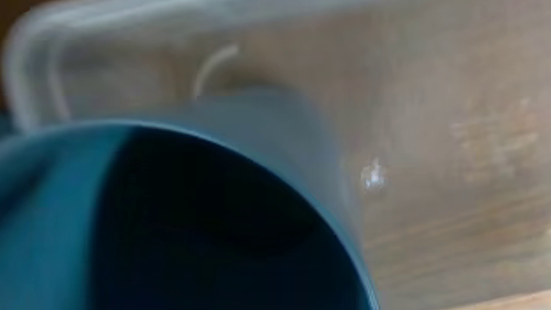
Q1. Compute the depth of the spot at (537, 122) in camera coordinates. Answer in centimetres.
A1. It's roughly 25.2 centimetres from the lens.

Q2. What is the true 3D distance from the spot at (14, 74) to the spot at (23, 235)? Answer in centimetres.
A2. Roughly 5.6 centimetres.

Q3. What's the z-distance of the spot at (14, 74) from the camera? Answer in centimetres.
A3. It's 17.7 centimetres away.

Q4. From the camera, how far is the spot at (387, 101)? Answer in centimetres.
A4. Its depth is about 26.1 centimetres.

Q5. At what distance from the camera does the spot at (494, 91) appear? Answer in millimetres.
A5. About 253 millimetres from the camera.

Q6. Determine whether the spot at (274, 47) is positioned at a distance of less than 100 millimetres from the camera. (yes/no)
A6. no

